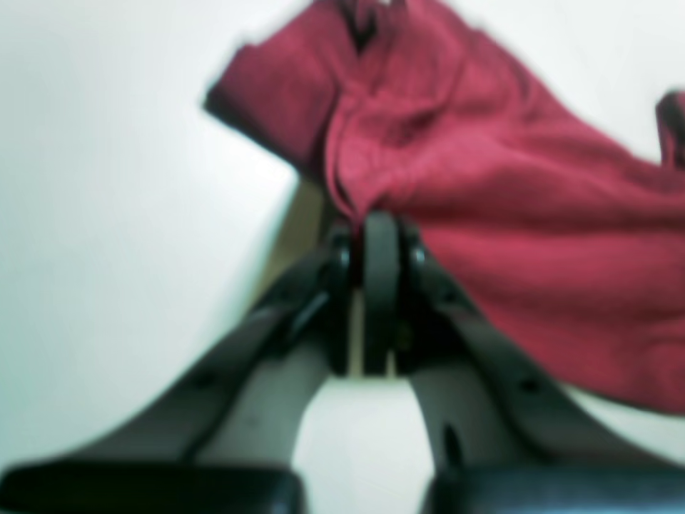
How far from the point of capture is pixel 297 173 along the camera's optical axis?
212 millimetres

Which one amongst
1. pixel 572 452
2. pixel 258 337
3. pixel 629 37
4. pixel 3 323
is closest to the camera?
pixel 572 452

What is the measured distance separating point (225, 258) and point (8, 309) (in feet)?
0.280

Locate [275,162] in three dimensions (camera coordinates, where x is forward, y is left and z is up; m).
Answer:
(0.209, 0.035, 0.050)

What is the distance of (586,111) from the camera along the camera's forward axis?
0.302 metres

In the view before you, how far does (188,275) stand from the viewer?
0.188 meters

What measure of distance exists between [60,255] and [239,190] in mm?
81

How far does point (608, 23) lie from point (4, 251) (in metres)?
0.456

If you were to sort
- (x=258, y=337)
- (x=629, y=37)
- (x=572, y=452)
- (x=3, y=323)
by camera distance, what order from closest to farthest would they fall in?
(x=572, y=452) → (x=258, y=337) → (x=3, y=323) → (x=629, y=37)

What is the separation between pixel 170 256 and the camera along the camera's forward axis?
186 millimetres

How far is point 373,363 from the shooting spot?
0.354 feet

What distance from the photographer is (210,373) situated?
66mm

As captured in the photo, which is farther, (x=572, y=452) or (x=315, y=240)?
(x=315, y=240)

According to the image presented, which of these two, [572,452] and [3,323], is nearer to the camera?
[572,452]

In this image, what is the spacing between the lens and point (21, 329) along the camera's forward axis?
0.163 metres

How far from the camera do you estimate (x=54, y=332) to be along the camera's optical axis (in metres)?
0.167

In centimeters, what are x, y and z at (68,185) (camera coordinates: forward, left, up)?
(17.6, 11.9, 3.1)

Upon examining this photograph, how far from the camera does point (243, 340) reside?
0.244 feet

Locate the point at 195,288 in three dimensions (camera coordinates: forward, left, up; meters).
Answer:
(0.188, 0.069, -0.015)

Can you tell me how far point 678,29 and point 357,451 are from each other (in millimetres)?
501

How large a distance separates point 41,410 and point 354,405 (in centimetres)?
13.6

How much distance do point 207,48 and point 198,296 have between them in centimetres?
12.8

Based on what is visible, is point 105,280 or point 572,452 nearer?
point 572,452
